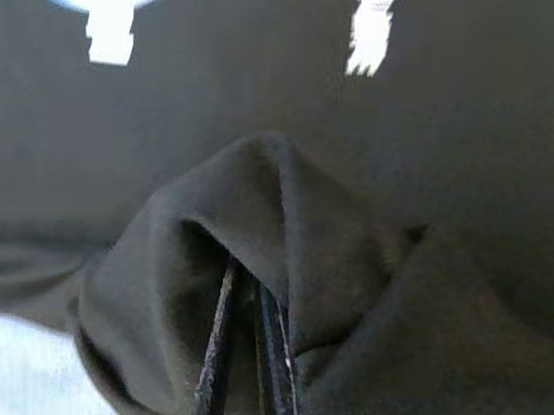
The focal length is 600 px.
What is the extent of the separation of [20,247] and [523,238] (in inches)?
7.11

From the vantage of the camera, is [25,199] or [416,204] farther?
[25,199]

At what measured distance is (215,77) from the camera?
0.17 metres

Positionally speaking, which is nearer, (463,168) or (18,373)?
(463,168)

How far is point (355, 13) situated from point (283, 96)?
0.088 ft

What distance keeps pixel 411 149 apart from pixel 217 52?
6.0 cm

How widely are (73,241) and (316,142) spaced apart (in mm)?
104

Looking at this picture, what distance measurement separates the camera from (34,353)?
0.25 meters

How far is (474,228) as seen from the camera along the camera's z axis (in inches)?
5.86

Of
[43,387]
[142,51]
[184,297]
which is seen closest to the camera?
[184,297]

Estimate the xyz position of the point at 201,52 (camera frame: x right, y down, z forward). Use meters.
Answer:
(-0.022, -0.043, 0.171)

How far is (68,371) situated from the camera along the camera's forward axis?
246mm

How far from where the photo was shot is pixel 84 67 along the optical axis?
0.624 feet

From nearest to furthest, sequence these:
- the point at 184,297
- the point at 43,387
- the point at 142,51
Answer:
1. the point at 184,297
2. the point at 142,51
3. the point at 43,387

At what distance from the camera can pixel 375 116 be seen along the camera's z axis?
0.503 feet

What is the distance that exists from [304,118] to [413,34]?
34mm

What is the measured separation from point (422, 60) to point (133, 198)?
0.10 metres

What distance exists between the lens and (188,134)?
0.18 m

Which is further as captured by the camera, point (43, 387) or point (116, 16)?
point (43, 387)

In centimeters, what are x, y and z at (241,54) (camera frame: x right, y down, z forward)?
(-1.0, -4.1, 16.5)

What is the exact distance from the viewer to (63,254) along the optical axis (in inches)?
8.59

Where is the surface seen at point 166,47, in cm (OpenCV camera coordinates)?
(-3.2, -4.6, 17.5)

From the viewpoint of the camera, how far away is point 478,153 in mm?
144
